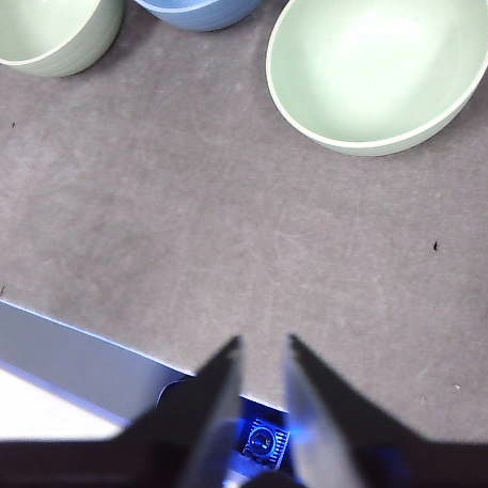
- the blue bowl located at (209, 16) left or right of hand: left
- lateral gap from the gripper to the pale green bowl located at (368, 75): 0.074 m to the right
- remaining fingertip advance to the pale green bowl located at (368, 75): 0.249 m
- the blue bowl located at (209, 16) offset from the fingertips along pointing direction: 0.281 m
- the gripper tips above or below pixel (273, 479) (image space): above
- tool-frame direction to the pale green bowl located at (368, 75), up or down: up
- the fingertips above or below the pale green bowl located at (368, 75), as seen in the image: below
